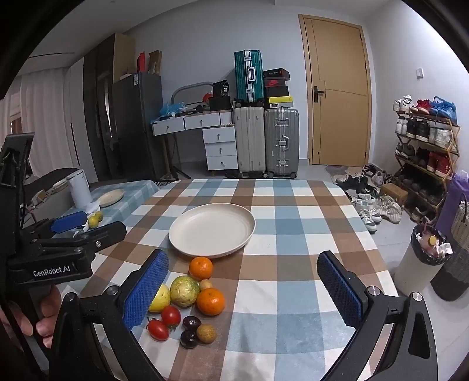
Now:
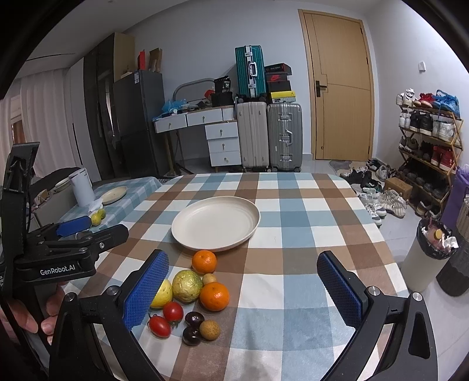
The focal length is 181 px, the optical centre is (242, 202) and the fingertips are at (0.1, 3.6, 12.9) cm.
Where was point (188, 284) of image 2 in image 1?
[185, 289]
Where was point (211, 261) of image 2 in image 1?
[207, 268]
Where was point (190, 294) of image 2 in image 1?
[187, 299]
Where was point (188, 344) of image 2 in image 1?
[186, 347]
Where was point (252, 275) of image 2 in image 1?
[247, 281]
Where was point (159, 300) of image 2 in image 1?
[157, 304]
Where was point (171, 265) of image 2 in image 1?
[169, 269]
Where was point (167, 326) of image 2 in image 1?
[165, 330]
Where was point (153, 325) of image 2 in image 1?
[152, 328]
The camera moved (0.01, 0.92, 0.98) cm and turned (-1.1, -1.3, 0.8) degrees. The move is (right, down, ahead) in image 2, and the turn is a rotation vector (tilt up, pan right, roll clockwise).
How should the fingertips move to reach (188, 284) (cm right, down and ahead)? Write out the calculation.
In image 1: (185, 289)
Lens distortion: too large to triangulate
Depth ≈ 21.8 cm
Right of the camera ≈ -7.3 cm
Down from the camera ≈ 11.0 cm
From the fingertips = (right, down, depth) − fingertips = (-7.3, 11.0, 21.8) − (0.1, 3.6, 12.9) = (-7.4, 7.4, 8.9) cm
Between the fingers? no
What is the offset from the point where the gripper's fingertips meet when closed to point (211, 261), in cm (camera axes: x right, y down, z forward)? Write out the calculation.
In image 1: (207, 268)
Lens distortion: small
Without the rotation = (207, 268) rotated by (1.1, 1.3, -0.8) degrees = (212, 264)
Shift in y = 264 − 261 = 3 px, too small to triangulate
Depth ≈ 27.5 cm
Right of the camera ≈ -5.0 cm
Down from the camera ≈ 9.5 cm
From the fingertips = (right, down, depth) − fingertips = (-5.0, 9.5, 27.5) − (0.1, 3.6, 12.9) = (-5.1, 5.9, 14.6) cm
Between the fingers? no
